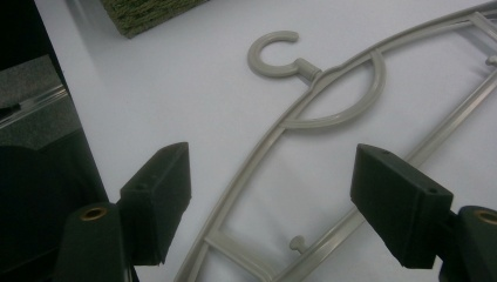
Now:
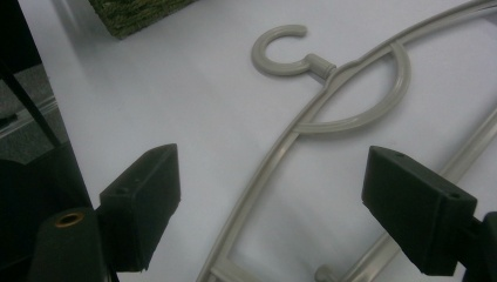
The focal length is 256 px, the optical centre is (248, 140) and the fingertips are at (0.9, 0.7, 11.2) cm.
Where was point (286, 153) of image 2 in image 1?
[273, 145]
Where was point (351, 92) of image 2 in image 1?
[333, 93]
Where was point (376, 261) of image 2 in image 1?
[340, 233]
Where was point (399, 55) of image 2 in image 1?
[377, 63]
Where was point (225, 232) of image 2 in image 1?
[217, 208]
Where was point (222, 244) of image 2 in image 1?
[214, 220]
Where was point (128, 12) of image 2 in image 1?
[136, 14]
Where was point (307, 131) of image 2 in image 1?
[293, 126]
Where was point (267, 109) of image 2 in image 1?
[259, 107]
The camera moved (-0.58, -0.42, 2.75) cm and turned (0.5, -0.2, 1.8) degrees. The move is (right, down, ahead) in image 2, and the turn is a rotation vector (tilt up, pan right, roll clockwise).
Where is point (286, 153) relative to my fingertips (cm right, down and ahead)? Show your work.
In image 1: (273, 145)
Lens distortion: small
Without the rotation = (273, 145) rotated by (-0.5, 0.2, -1.8) degrees = (274, 146)
Parallax in x = 274 - 286 = -12 px
Pixels from centre = 274 - 248 = 26 px
Depth = (focal length * move right - pixels from centre * move ahead) / parallax = (256 * (-0.58) - 26 * 2.75) / (-12) = (-148.48 - 71.5) / (-12) = -219.98 / (-12) = 18.3 cm
Right of the camera = (x - centre x) * depth / focal length = (286 - 248) * 18.3 / 256 = 2.7 cm
Down from the camera = (y - centre y) * depth / focal length = (153 - 140) * 18.3 / 256 = 0.9 cm
Offset = (right, down, depth) - fingertips = (2.7, 0.9, 18.3) - (0.9, 0.7, 11.2) = (1.8, 0.2, 7.1) cm
If I closed now, would that point be between the fingertips? no
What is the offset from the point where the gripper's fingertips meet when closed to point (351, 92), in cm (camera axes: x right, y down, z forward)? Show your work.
In image 1: (333, 93)
Lens distortion: small
Without the rotation = (333, 93) rotated by (-0.5, 0.2, -1.8) degrees = (332, 93)
Parallax in x = 332 - 351 = -19 px
Pixels from centre = 332 - 248 = 84 px
Depth = (focal length * move right - pixels from centre * move ahead) / parallax = (256 * (-0.58) - 84 * 2.75) / (-19) = (-148.48 - 231) / (-19) = -379.48 / (-19) = 20.0 cm
Right of the camera = (x - centre x) * depth / focal length = (351 - 248) * 20.0 / 256 = 8.0 cm
Down from the camera = (y - centre y) * depth / focal length = (92 - 140) * 20.0 / 256 = -3.8 cm
Offset = (right, down, depth) - fingertips = (8.0, -3.8, 20.0) - (0.9, 0.7, 11.2) = (7.1, -4.5, 8.8) cm
If I closed now, would that point be between the fingertips? no
